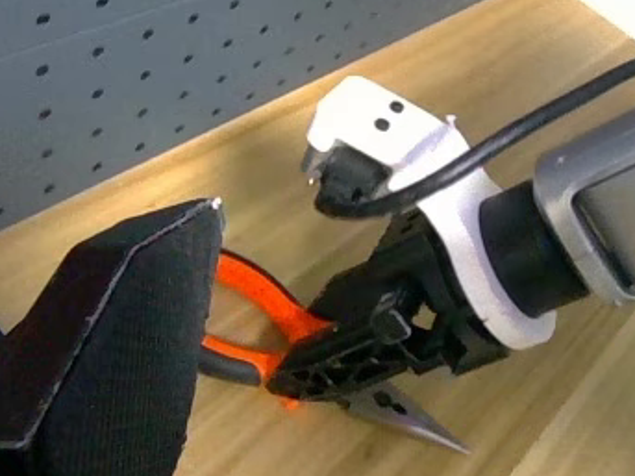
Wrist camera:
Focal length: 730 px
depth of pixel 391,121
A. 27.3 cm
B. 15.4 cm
A
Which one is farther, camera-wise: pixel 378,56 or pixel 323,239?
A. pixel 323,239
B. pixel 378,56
B
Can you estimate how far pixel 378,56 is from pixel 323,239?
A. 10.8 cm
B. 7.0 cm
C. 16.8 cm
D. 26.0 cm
C
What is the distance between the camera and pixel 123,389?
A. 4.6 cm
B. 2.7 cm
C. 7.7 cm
C
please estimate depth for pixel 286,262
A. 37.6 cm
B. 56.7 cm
A
